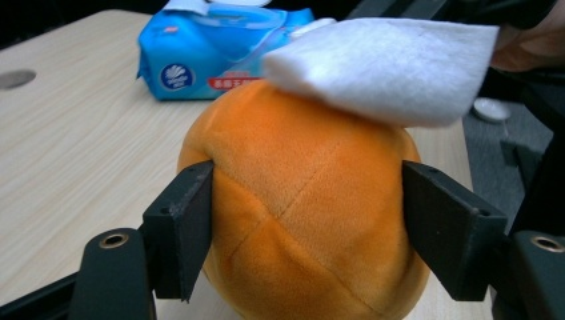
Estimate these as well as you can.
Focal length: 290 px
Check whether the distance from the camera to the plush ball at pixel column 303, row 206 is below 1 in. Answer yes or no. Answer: no
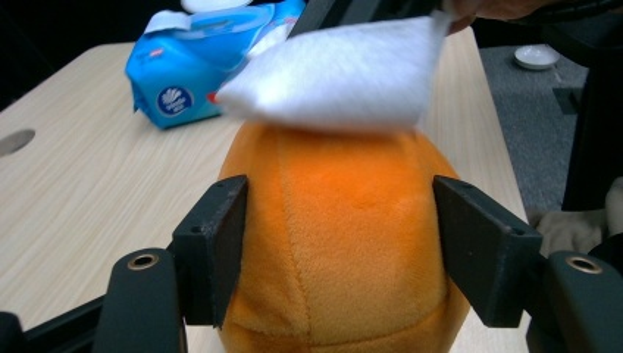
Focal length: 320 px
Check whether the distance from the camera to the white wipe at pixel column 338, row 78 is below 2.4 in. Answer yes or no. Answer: no
